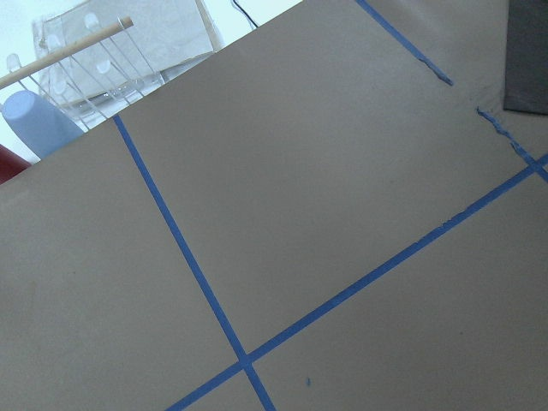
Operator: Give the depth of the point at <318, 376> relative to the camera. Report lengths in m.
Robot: 0.423 m
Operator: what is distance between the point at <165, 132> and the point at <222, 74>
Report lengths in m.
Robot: 0.122 m
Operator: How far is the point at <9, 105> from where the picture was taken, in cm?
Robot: 55.4 cm
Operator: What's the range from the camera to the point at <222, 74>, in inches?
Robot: 23.4 in
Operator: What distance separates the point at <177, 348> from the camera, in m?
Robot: 0.458 m
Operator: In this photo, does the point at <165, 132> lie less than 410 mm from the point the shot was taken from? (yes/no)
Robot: no
